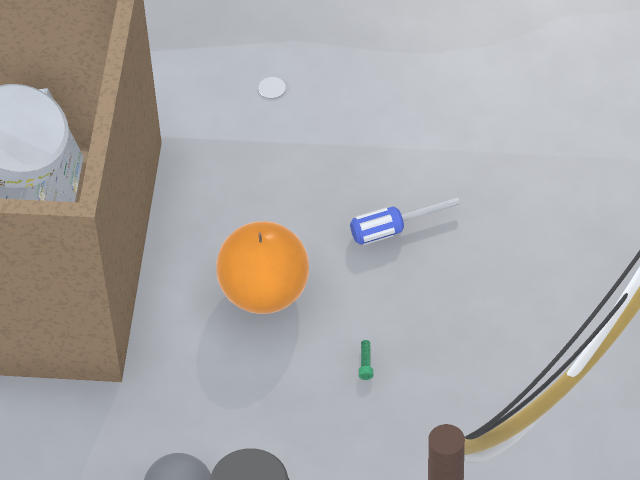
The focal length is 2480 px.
the coin at <271, 88> distance to camera:
225 centimeters
the bolt at <365, 362> distance to camera:
205 centimeters
the screwdriver at <389, 221> depth value:
212 centimeters
pixel <84, 129> distance from viewpoint:
219 centimeters
distance the coin at <271, 88> to the bolt at <365, 362>:
32 centimeters
